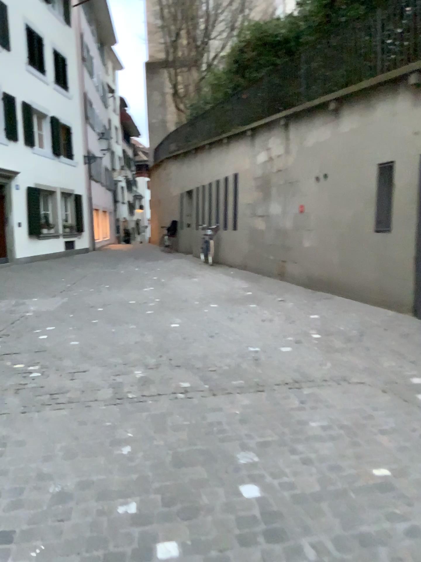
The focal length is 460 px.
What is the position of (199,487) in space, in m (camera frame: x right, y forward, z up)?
(-0.05, 2.31, -1.06)

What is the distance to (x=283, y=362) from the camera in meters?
4.33

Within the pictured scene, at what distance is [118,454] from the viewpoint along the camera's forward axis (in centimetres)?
270

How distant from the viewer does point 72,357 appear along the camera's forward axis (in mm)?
4805

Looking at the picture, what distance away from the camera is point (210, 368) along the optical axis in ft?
13.9

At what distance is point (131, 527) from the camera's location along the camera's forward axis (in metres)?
2.05

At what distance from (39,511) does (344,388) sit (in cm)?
230

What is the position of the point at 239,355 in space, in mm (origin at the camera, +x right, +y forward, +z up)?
(292, 4598, -801)

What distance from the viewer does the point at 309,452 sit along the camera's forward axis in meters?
2.60

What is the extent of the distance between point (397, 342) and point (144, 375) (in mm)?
2606

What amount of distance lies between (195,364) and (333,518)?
2.46 metres

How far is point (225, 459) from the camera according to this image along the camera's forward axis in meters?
2.58

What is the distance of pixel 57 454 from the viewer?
2758 millimetres

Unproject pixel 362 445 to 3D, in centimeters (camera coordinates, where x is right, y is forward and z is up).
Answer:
(87, 264, -97)

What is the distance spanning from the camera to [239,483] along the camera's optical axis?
91.7 inches

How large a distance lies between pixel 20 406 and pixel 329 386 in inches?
94.6

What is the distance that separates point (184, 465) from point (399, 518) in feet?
3.59
